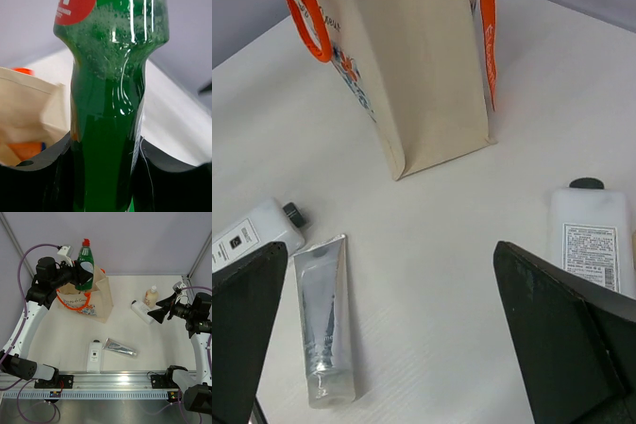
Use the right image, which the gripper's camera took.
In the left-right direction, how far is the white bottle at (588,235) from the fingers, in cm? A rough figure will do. right 20
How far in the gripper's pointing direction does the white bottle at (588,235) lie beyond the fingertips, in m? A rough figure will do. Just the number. 0.13
